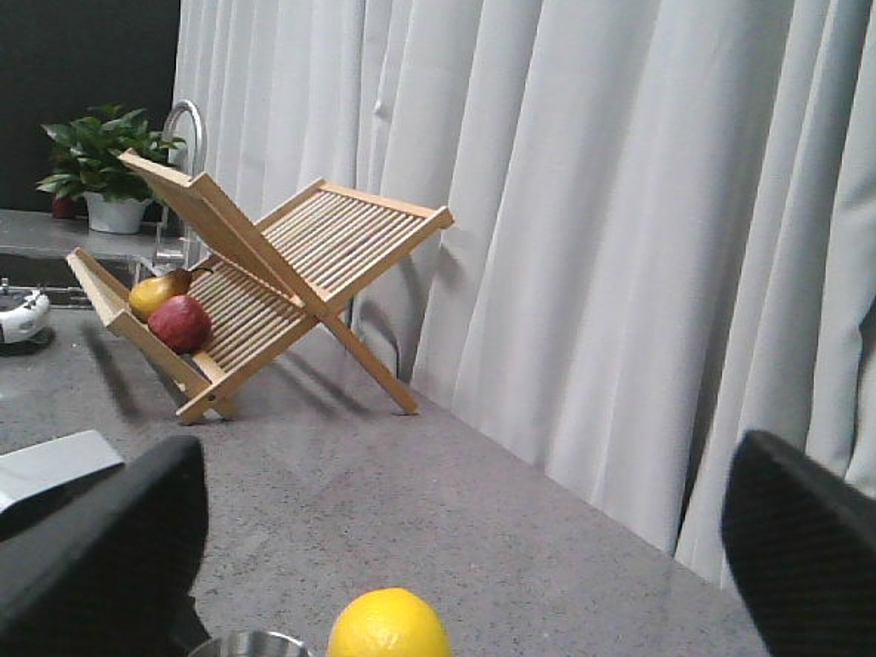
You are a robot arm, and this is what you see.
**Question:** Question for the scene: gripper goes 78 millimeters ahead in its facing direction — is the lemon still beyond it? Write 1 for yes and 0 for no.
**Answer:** 1

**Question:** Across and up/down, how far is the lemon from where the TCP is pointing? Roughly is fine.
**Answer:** Adjust 45 millimeters to the left and 225 millimeters down.

